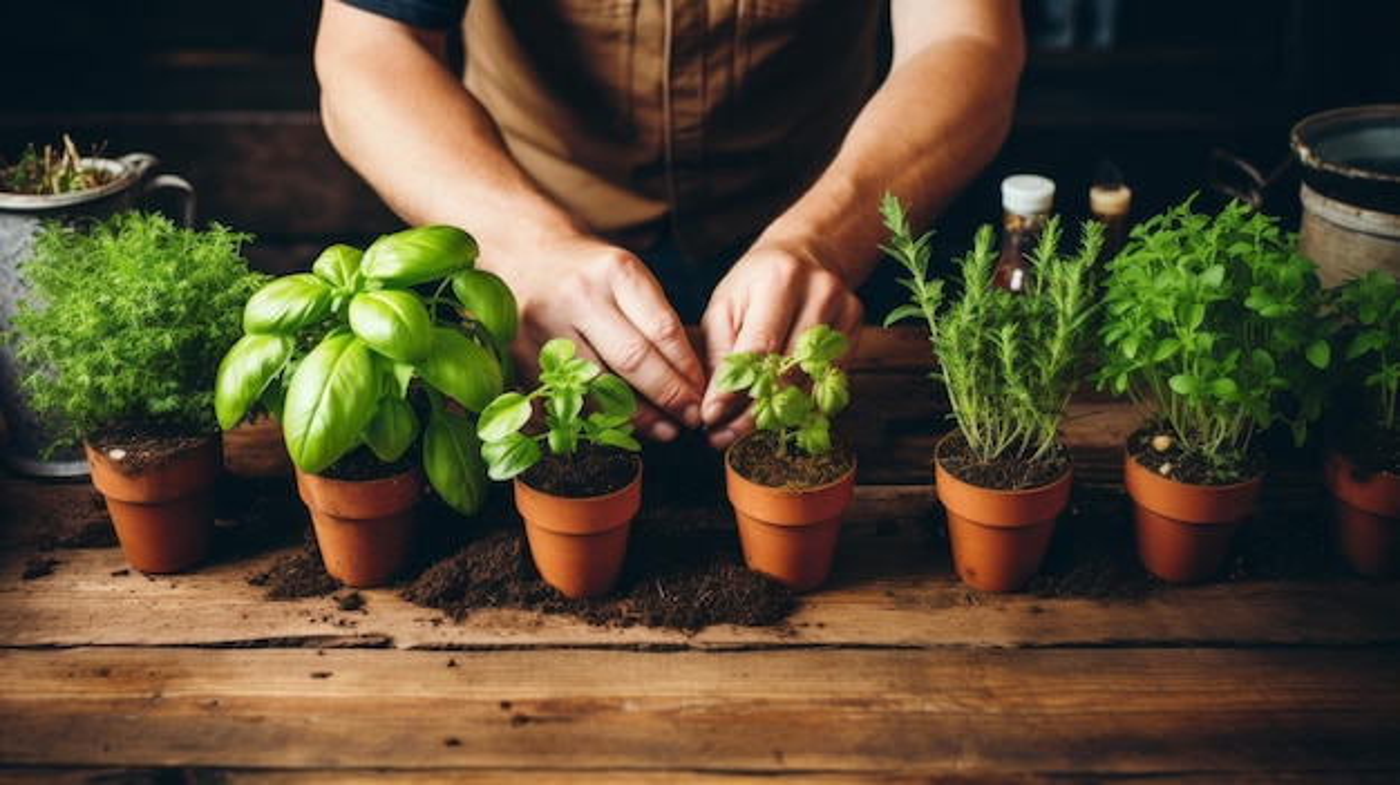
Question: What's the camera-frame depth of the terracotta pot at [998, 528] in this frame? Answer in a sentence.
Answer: From the lens, the terracotta pot at [998, 528] is about 4.0ft away.

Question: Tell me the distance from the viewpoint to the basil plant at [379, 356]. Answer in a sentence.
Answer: The distance between the lens and the basil plant at [379, 356] is 3.9ft.

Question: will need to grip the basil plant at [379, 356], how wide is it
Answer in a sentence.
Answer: From the image, the width of the basil plant at [379, 356] is estimated at 0.6ft.

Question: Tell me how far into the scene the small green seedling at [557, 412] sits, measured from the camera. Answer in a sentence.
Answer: In camera coordinates, the small green seedling at [557, 412] has a depth of 3.9ft.

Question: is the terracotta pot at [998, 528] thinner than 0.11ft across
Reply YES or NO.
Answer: NO

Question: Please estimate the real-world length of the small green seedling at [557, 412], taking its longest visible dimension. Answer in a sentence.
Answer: The true length of the small green seedling at [557, 412], not its pixel size, is 0.3ft.

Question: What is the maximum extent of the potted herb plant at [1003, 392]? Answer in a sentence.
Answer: Physically, the potted herb plant at [1003, 392] is about 0.7ft in length.

